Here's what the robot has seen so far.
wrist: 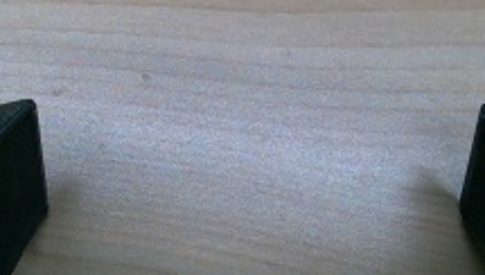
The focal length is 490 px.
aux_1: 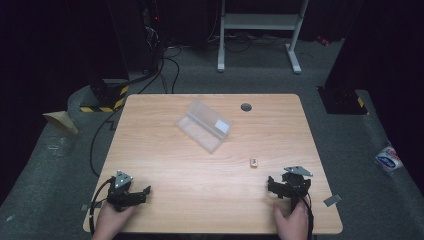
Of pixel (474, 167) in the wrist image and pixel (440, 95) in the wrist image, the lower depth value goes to pixel (474, 167) in the wrist image.
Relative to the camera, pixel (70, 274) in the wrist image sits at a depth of 3.7 in.
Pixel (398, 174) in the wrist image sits 4.2 in from the camera.
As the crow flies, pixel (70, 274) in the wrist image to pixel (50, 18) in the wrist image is 2.4 in.
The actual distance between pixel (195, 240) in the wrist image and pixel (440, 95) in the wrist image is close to 2.5 in.
